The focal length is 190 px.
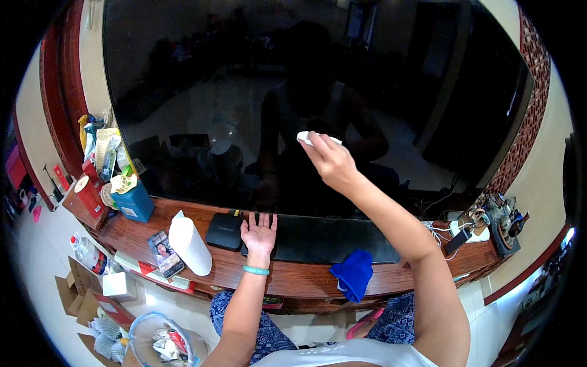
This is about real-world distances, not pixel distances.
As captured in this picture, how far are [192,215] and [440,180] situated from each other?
1.109 meters

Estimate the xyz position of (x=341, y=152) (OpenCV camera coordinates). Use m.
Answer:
(0.087, -0.049, 0.315)

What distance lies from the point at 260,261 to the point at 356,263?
10.48 inches

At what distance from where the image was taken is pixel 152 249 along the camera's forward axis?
0.440 meters

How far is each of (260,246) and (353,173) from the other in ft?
0.922

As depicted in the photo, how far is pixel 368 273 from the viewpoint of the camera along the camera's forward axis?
451 millimetres

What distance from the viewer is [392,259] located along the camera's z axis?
1.651 ft

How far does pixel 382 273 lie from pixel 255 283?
37.5 centimetres

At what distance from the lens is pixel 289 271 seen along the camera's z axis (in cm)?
47.8

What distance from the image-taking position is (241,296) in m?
0.369

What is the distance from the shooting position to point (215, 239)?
0.510m

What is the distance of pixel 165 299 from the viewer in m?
0.653

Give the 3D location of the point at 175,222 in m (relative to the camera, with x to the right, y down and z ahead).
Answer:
(-0.258, 0.092, 0.354)

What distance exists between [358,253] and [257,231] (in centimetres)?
29.9

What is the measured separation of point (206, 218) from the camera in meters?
0.567

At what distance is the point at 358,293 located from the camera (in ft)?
1.371

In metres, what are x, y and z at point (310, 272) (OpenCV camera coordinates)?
(0.054, 0.252, 0.476)
